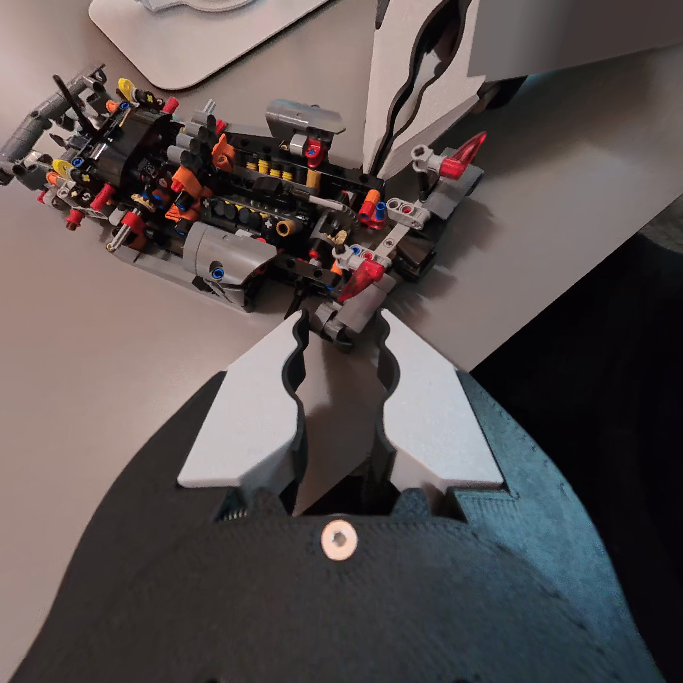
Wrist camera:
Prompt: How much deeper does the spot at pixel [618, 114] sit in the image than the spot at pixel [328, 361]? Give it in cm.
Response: 3.1

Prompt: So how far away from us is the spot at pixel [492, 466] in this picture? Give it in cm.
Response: 6.5

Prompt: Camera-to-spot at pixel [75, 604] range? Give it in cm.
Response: 4.5

